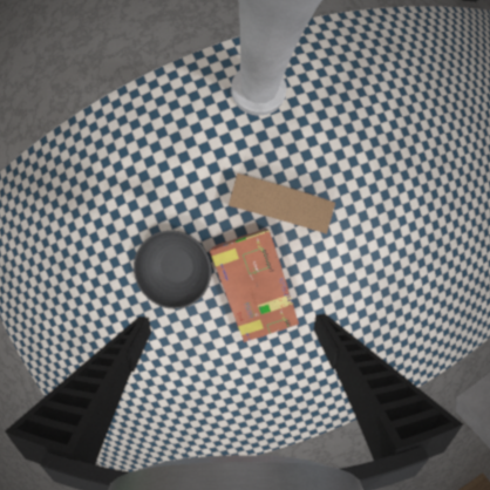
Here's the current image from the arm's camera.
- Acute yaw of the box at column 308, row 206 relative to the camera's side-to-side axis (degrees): 16 degrees
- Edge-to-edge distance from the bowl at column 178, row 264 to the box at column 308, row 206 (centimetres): 7.0 centimeters
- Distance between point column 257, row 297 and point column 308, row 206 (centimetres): 15.6 centimeters
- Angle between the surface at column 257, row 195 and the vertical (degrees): 90 degrees
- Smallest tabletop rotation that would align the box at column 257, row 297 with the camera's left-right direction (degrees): 71 degrees
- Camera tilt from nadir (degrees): 8 degrees
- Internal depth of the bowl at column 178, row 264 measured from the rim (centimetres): 3.8 centimeters
